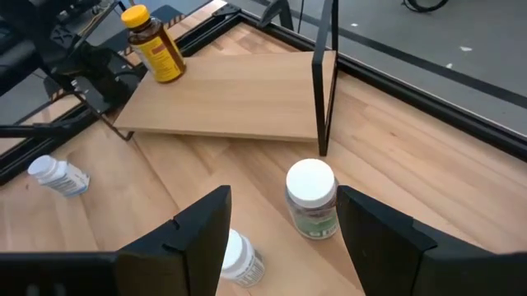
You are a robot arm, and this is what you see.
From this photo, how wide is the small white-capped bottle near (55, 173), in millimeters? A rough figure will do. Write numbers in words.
fifty-three millimetres
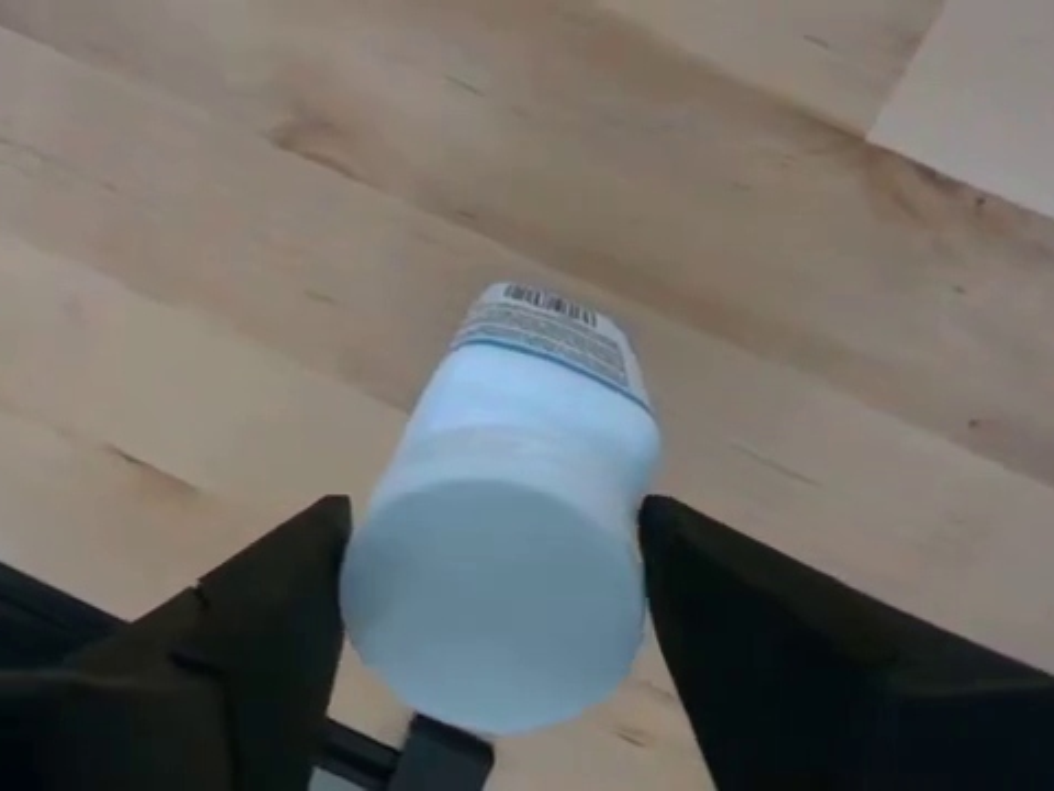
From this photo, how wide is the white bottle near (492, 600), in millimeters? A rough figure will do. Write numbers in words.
thirty-four millimetres
